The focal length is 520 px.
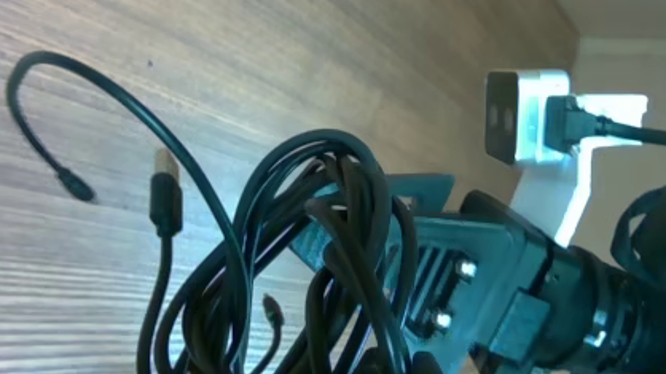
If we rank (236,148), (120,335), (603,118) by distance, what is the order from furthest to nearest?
1. (236,148)
2. (120,335)
3. (603,118)

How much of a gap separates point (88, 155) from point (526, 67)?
2.109 feet

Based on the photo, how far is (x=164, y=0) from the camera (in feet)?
1.31

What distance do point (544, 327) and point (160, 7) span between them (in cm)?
34.5

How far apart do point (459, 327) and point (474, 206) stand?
6.4cm

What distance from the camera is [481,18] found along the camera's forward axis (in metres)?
0.68

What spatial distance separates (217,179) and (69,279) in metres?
0.13

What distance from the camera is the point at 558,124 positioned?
0.20 meters

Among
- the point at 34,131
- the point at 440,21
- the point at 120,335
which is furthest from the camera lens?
the point at 440,21

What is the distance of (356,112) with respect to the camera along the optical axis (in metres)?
0.55

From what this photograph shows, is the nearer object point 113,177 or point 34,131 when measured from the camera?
point 34,131

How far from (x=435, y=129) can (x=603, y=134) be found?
1.502 ft

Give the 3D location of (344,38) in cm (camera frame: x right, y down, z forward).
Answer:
(1.4, -14.8, 52.1)

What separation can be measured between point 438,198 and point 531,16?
0.62 metres

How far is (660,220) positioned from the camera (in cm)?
21.7

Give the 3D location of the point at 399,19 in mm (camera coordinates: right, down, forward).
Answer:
(75, -185, 570)

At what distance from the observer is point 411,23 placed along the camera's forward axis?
58.5 centimetres

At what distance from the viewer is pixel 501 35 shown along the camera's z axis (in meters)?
0.72

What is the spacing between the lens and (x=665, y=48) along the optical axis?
805 millimetres

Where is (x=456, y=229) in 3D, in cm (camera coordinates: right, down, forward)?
(4.4, 1.5, 17.9)

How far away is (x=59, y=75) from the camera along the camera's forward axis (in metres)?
0.36

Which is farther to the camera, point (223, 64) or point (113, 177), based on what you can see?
point (223, 64)

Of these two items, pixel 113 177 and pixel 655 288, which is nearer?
pixel 655 288
